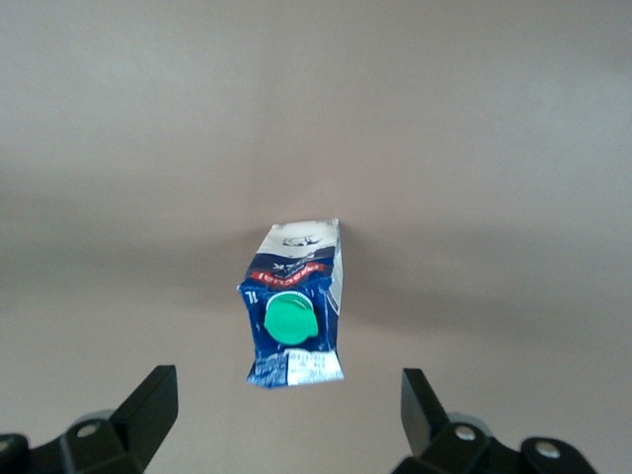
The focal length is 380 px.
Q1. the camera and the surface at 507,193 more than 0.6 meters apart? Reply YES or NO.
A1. NO

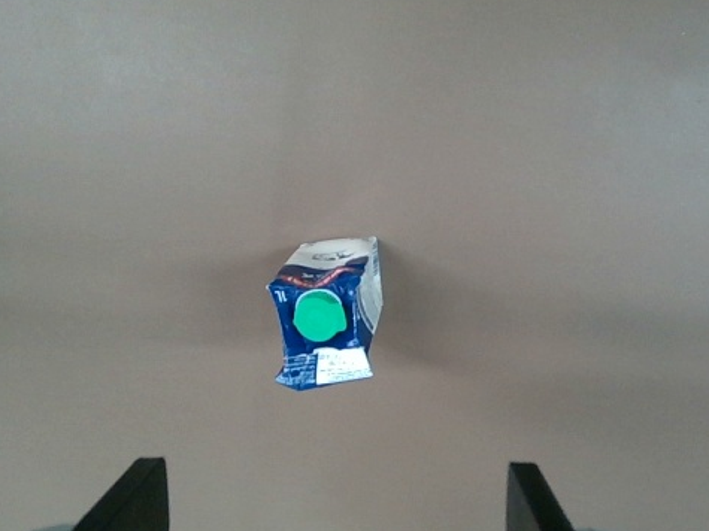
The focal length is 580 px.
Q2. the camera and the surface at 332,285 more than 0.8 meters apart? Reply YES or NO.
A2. NO

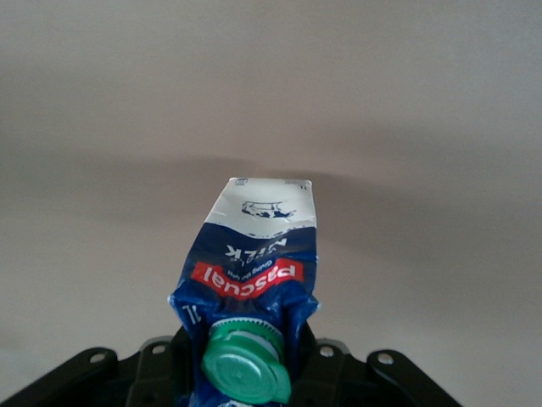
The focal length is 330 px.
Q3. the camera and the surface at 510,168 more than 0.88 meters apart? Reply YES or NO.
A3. NO

